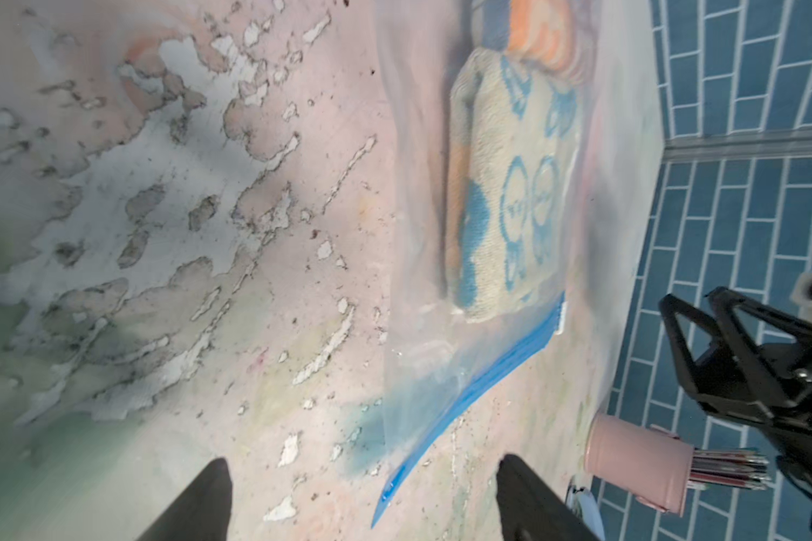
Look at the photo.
Q: How far would my fingertips travel in a straight line to get to the towel near (x=514, y=113)?
A: 166 mm
